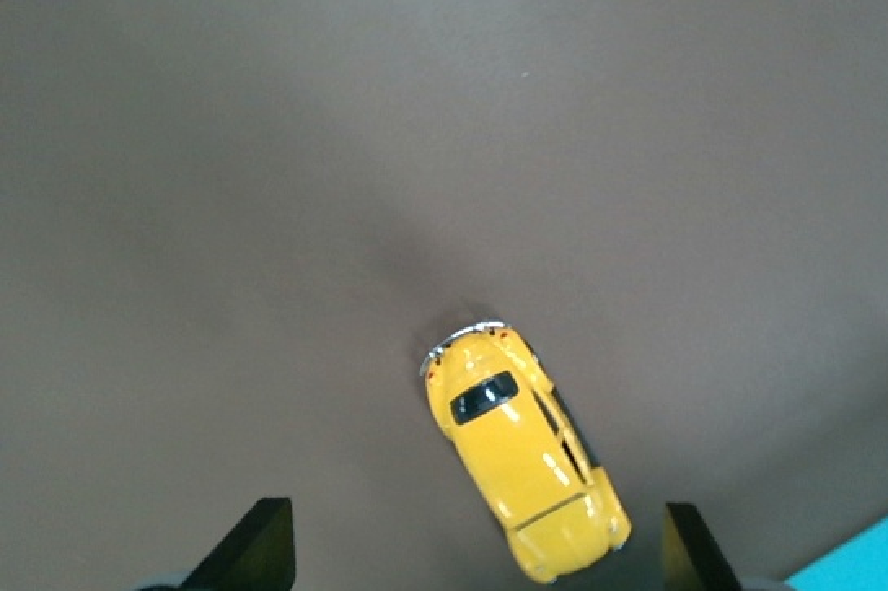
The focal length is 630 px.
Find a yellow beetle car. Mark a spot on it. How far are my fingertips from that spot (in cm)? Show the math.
Where the fingertips would meet: at (483, 517), depth ≈ 16.4 cm
Yellow beetle car: at (494, 399), depth ≈ 23.4 cm
Forward = object depth - fingertip depth = 23.4 - 16.4 = 7.0 cm
Right of the fingertips ≈ -0.1 cm
Down from the fingertips ≈ -1.8 cm
Straight-line distance = sqrt(forward^2 + right^2 + down^2) = sqrt(7.0^2 + (-0.1)^2 + (-1.8)^2) = 7.2 cm
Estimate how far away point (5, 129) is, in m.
0.248
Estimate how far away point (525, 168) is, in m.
0.252
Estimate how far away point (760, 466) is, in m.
0.267
